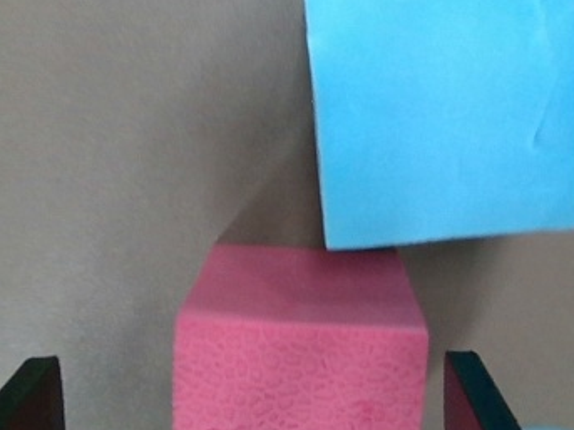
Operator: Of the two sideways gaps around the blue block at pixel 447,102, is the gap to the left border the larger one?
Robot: Yes
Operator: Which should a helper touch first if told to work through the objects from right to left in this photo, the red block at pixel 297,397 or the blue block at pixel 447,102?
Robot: The blue block
